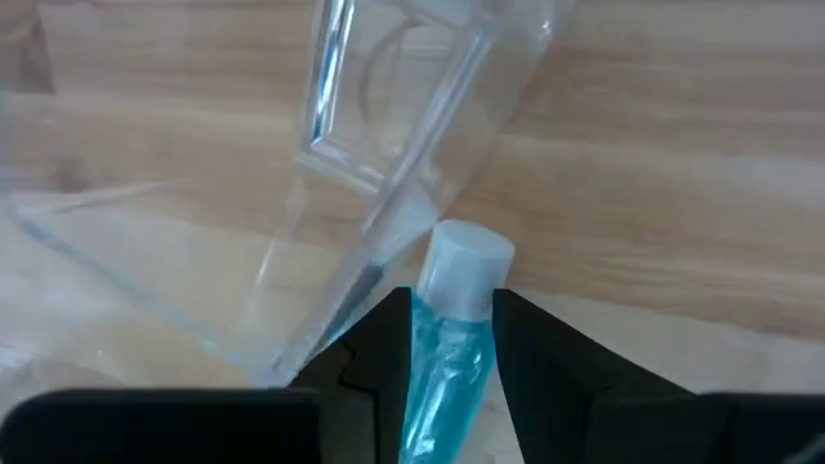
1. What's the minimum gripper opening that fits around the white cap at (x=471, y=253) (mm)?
24 mm
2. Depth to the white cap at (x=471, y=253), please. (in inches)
4.7 in
